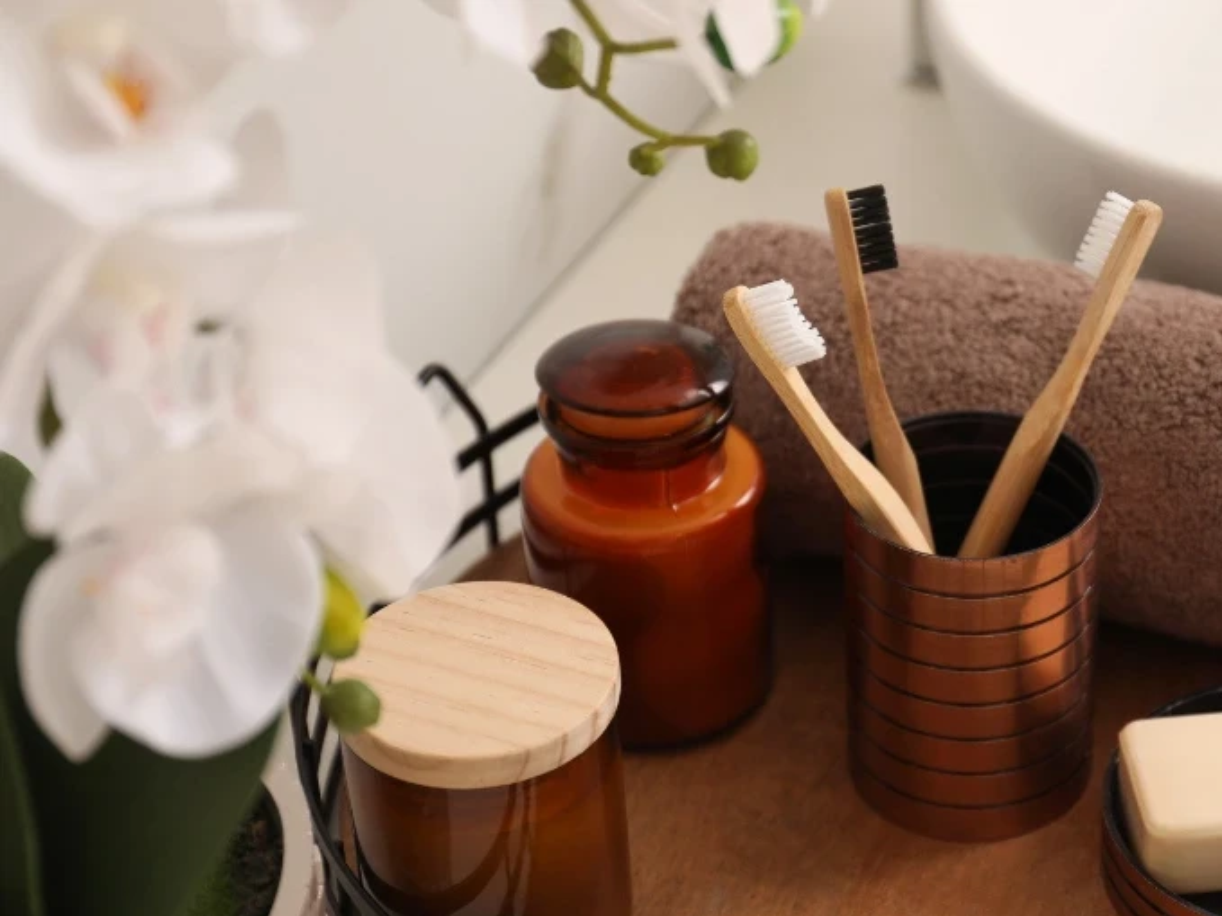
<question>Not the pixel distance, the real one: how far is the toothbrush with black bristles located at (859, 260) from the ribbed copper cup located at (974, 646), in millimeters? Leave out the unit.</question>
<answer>126</answer>
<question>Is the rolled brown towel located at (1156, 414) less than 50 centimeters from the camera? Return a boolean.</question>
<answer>False</answer>
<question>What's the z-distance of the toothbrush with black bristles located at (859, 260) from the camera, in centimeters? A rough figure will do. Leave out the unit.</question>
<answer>86</answer>
